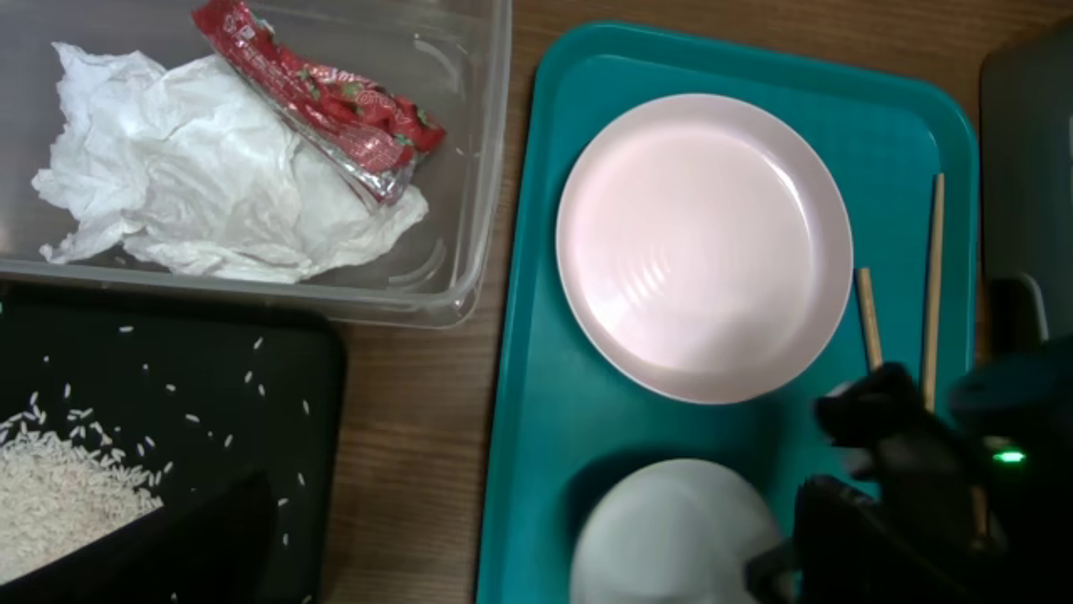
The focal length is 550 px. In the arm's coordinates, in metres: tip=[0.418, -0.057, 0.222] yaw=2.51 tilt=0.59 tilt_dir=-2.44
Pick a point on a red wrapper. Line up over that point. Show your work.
Red wrapper: pixel (359, 123)
Where the gripper would land: (474, 403)
Offset right in the picture ≈ -0.065 m
Offset up in the picture ≈ 0.148 m
Picture right, in the arm's axes = (cos(yaw), sin(yaw)) = (cos(2.51), sin(2.51)) = (-0.807, 0.590)
Picture up, in the arm's axes = (-sin(yaw), cos(yaw)) = (-0.590, -0.807)
Move = offset right · picture right + offset up · picture up = -0.065 · (-0.807, 0.590) + 0.148 · (-0.590, -0.807) = (-0.035, -0.158) m
New position = tip + move = (0.418, -0.057) + (-0.035, -0.158) = (0.383, -0.215) m
Distance to move = √((-0.035)² + (-0.158)²) = 0.162 m
Already lined up (within 0.02 m)? 0.162 ≥ 0.02, so no
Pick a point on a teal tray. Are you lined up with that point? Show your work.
Teal tray: pixel (582, 428)
Where the gripper would land: (474, 403)
Offset right in the picture ≈ 0.064 m
Offset up in the picture ≈ -0.015 m
Picture right, in the arm's axes = (cos(yaw), sin(yaw)) = (cos(2.51), sin(2.51)) = (-0.807, 0.590)
Picture up, in the arm's axes = (-sin(yaw), cos(yaw)) = (-0.590, -0.807)
Move = offset right · picture right + offset up · picture up = 0.064 · (-0.807, 0.590) + (-0.015) · (-0.590, -0.807) = (-0.043, 0.050) m
New position = tip + move = (0.418, -0.057) + (-0.043, 0.050) = (0.375, -0.007) m
Distance to move = √((-0.043)² + 0.050²) = 0.066 m
Lined up (within 0.02 m)? 0.066 ≥ 0.02, so no
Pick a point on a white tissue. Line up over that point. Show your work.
White tissue: pixel (185, 177)
Where the gripper would land: (474, 403)
Offset right in the picture ≈ -0.152 m
Offset up in the picture ≈ 0.117 m
Picture right, in the arm's axes = (cos(yaw), sin(yaw)) = (cos(2.51), sin(2.51)) = (-0.807, 0.590)
Picture up, in the arm's axes = (-sin(yaw), cos(yaw)) = (-0.590, -0.807)
Move = offset right · picture right + offset up · picture up = -0.152 · (-0.807, 0.590) + 0.117 · (-0.590, -0.807) = (0.054, -0.184) m
New position = tip + move = (0.418, -0.057) + (0.054, -0.184) = (0.472, -0.241) m
Distance to move = √(0.054² + (-0.184)²) = 0.192 m
Already lined up (within 0.02 m)? 0.192 ≥ 0.02, so no
